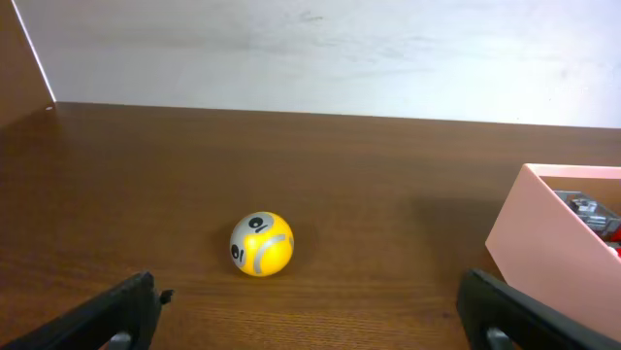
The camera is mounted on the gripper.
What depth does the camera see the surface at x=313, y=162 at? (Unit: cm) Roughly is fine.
It's about 47 centimetres away.
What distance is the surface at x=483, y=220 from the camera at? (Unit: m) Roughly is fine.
Its depth is about 0.37 metres.
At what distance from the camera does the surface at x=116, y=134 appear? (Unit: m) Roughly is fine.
Approximately 0.53 metres.
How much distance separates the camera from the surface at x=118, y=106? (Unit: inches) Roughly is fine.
Roughly 25 inches.
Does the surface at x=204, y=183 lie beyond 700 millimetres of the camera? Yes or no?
no
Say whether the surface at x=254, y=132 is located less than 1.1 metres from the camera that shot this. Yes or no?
yes
